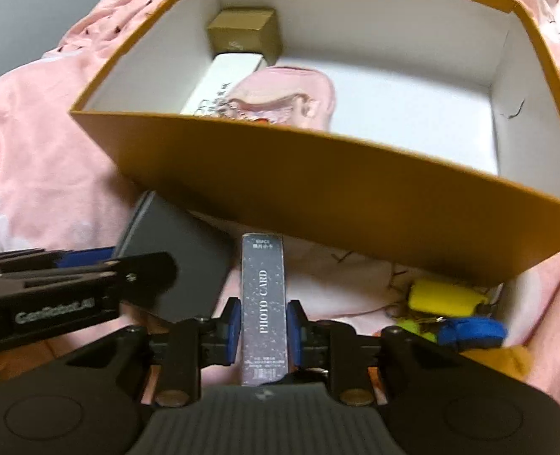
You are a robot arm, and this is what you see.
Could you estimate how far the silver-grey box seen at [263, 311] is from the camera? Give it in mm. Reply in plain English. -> From the viewpoint of this photo, the silver-grey box seen at [263, 311] is 130 millimeters away.
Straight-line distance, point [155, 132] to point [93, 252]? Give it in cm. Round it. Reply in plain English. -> As the crow flies, point [155, 132] to point [93, 252] is 9 centimeters.
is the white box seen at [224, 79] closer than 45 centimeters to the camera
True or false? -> true
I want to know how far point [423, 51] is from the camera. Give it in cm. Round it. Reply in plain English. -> The range from the camera to point [423, 51] is 26 centimeters.
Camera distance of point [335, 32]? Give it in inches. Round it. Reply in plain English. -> Point [335, 32] appears at a camera distance of 11 inches.
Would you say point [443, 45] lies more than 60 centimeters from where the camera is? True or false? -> false
